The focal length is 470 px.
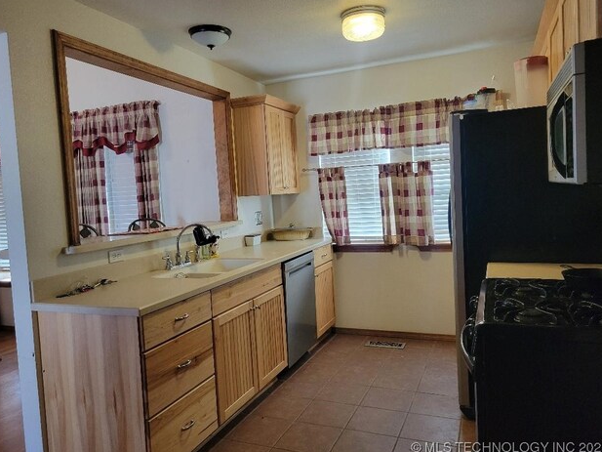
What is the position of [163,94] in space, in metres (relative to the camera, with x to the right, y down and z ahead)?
(-1.20, -1.14, 4.07)

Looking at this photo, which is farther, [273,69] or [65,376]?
[273,69]

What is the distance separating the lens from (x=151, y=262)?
9.47ft

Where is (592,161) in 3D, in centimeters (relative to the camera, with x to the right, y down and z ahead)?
(75, -17, 121)

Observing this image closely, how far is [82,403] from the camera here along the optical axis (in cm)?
205

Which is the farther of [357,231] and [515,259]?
[357,231]

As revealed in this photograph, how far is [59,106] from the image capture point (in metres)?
2.27

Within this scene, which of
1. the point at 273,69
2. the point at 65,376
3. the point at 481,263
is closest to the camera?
the point at 65,376

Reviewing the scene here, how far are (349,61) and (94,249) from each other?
2511 mm

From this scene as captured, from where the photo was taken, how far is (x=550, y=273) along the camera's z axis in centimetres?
208

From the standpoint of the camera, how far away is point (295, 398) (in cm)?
301

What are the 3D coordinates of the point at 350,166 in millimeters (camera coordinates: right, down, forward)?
(435, -520, 4100)

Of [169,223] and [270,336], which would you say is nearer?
[270,336]

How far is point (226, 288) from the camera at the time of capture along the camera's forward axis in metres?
2.58

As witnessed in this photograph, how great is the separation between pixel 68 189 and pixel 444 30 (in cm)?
256

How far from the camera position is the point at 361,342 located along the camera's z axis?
13.2 feet

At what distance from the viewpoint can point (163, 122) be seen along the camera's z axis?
411cm

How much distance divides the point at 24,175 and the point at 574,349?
2.22 meters

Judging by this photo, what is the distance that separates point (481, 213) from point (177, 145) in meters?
2.62

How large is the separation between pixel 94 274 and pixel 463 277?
1.96 m

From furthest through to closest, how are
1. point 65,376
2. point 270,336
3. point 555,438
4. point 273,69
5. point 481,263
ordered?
point 273,69
point 270,336
point 481,263
point 65,376
point 555,438

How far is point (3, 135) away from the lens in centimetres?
210

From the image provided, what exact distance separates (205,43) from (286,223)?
6.25 feet
